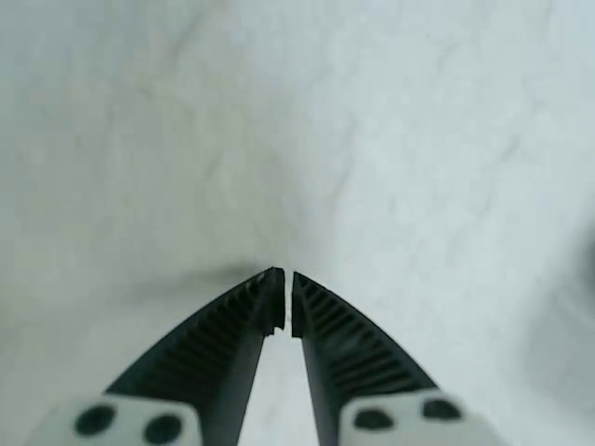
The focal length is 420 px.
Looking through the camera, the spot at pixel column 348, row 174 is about 0.13m away.
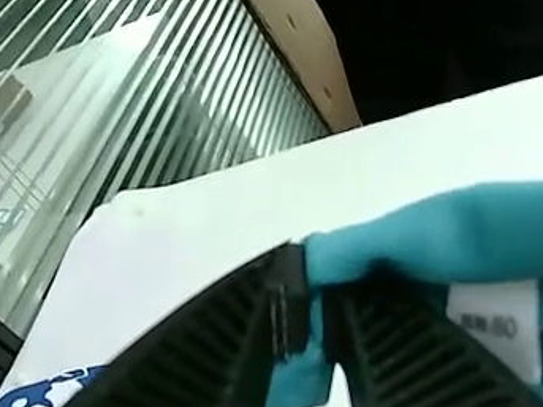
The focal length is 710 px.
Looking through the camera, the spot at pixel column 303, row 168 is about 0.65m away.
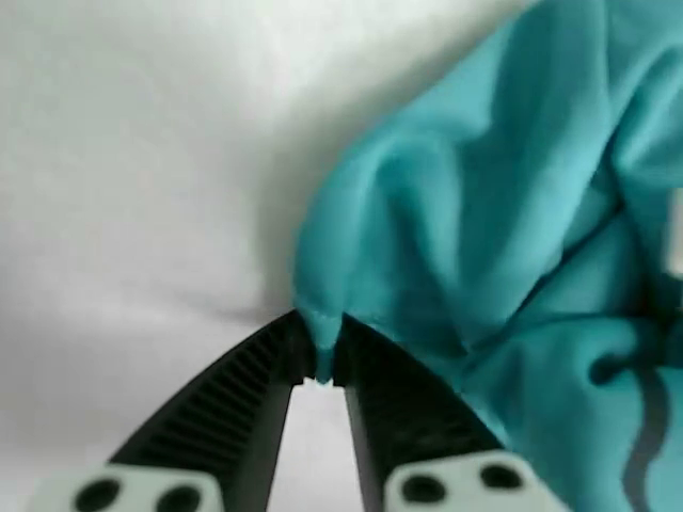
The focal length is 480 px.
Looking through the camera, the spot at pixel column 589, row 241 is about 0.11m away.
